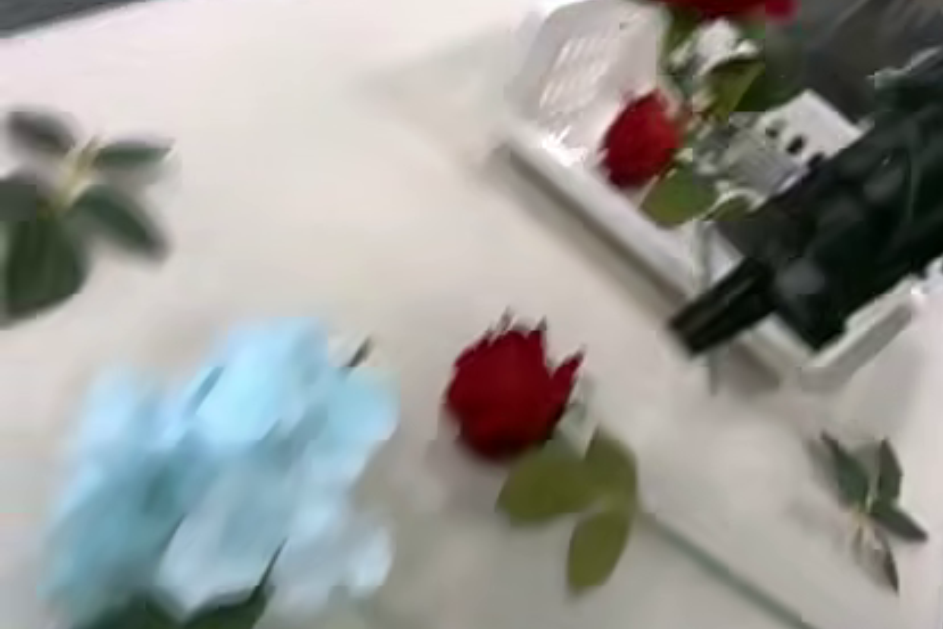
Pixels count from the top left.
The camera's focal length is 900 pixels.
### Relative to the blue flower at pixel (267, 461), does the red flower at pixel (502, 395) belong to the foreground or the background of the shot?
The background.

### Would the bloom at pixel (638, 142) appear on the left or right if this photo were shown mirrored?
Left.

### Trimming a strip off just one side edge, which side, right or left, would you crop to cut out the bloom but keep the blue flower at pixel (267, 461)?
Right.

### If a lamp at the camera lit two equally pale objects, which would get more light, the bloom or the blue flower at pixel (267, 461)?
The blue flower.

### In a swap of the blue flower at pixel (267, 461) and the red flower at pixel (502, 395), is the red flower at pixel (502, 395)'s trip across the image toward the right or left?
Left.

